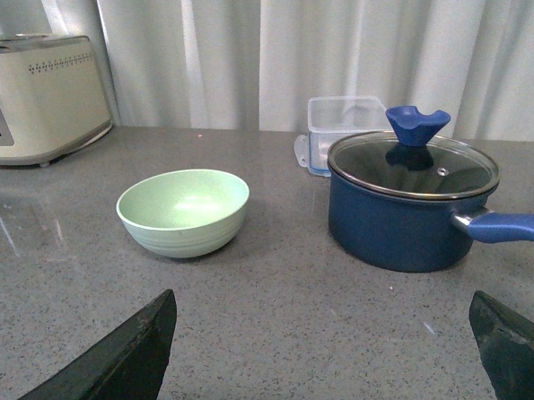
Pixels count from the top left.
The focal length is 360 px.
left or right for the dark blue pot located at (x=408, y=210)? Right
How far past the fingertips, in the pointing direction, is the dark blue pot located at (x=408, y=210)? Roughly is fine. Approx. 20 cm
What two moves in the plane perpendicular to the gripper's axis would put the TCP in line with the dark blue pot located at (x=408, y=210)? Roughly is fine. Right 10 cm; down 8 cm
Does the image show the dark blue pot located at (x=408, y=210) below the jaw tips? No
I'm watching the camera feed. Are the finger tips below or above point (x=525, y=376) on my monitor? Above
